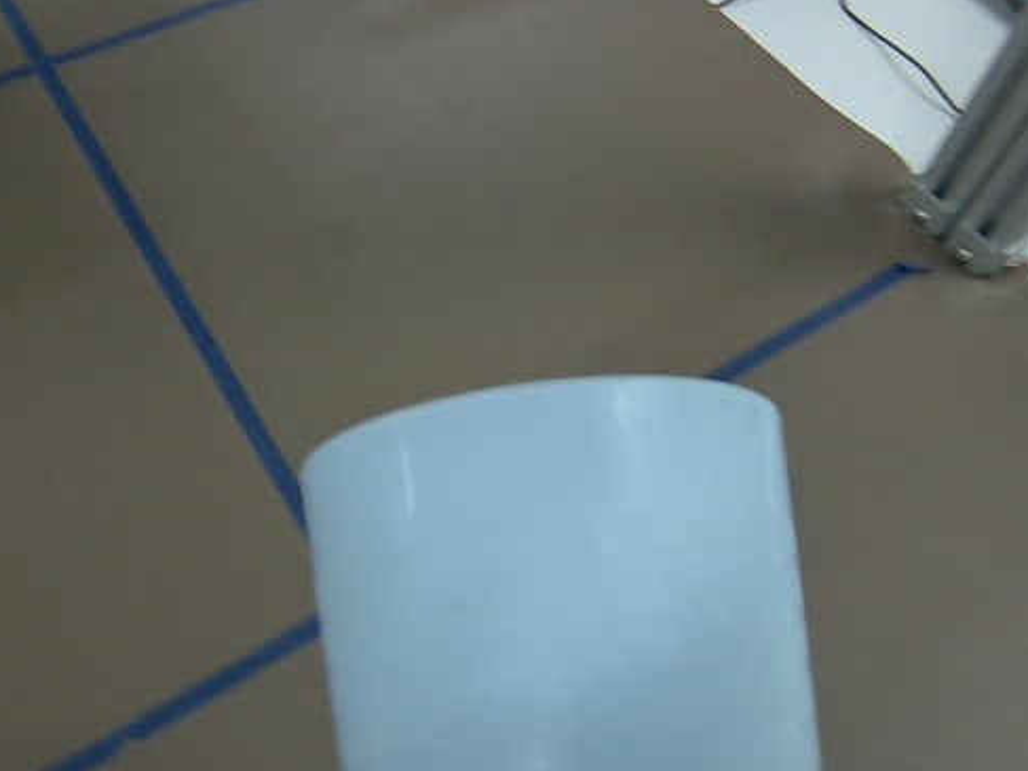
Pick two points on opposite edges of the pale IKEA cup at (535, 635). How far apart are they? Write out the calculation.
Actual size ~ 6.2 cm
Edges: (329, 658), (801, 606)
Size in pixels = sqrt((801 - 329)**2 + (658 - 606)**2) = 475 px
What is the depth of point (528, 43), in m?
0.63
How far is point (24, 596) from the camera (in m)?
0.42
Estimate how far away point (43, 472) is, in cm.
44.8
